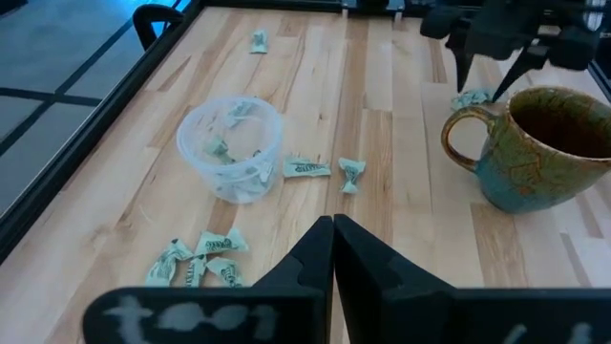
[request] From the camera's view, is the claim 'the cup is not right of the glazed mug' mistaken?
(A) no (B) yes
[reply] A
[request] Which is nearer the left edge of the frame, the glazed mug or the cup?
(A) the cup (B) the glazed mug
[reply] A
